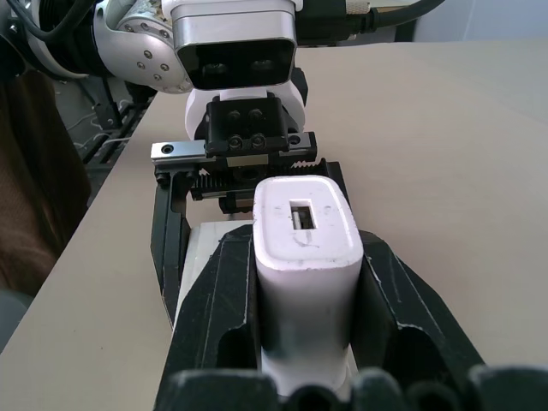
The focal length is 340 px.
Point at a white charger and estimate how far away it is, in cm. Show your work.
Position in the image: (306, 243)
Edge pixels: (261, 287), (356, 281)
Size in pixels = sqrt((356 - 261)^2 + (287 - 281)^2) = 95 px
True size ≈ 2.0 cm
Distance = focal length * true size / size in pixels = 340 * 2.0 / 95 = 7.2 cm
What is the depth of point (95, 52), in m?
0.224
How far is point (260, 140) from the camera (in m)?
0.148
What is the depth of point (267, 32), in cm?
11.0
